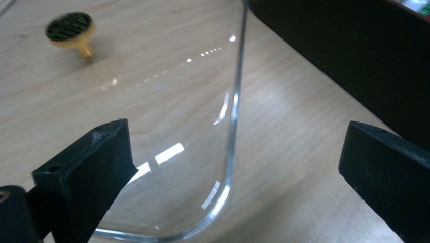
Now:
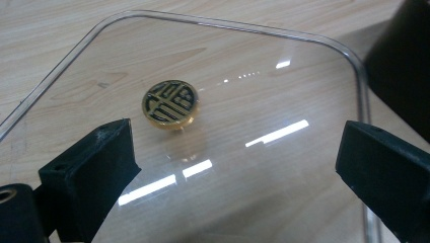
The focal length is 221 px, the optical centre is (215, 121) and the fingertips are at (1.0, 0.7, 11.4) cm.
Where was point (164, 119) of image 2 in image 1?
[64, 38]
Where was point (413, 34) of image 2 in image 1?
out of view
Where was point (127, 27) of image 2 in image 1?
out of view
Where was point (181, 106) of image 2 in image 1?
[79, 28]
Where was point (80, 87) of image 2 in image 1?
[4, 40]
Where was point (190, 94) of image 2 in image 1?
[86, 20]
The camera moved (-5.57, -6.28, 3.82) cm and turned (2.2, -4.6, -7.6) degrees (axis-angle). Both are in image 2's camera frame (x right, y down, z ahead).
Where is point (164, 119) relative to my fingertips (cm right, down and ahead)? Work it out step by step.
In image 1: (64, 38)
Lens distortion: small
Corrected for the turn = (64, 38) rotated by (-2.2, 4.6, 7.6) degrees = (101, 34)
Shift in y = 34 - 119 = -85 px
Pixels from centre = 34 - 121 = -87 px
Depth = (focal length × move down - pixels from centre × move ahead) / shift = (221 × (-6.28) - (-87) × 3.82) / (-85) = (-1387.88 - (-332.34)) / (-85) = -1055.54 / (-85) = 12.4 cm
Right of the camera = (x - centre x) × depth / focal length = (164 - 215) × 12.4 / 221 = -2.9 cm
Down from the camera = (y - centre y) × depth / focal length = (119 - 121) × 12.4 / 221 = -0.1 cm
From the fingertips = (right, down, depth) - fingertips = (-2.9, -0.1, 12.4) - (1.0, 0.7, 11.4) = (-3.9, -0.8, 1.0) cm
Would closing now pinch that exact spot? maybe
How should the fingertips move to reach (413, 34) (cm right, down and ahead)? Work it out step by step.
In image 1: out of view, so can't triangulate
Estimated depth ≈ 13.3 cm
Right of the camera = (x - centre x) × depth / focal length = (413 - 215) × 13.3 / 221 = 11.9 cm
Down from the camera = (y - centre y) × depth / focal length = (34 - 121) × 13.3 / 221 = -5.2 cm
From the fingertips = (right, down, depth) - fingertips = (11.9, -5.2, 13.3) - (1.0, 0.7, 11.4) = (10.9, -5.9, 1.9) cm
Would closing now pinch that exact spot? no
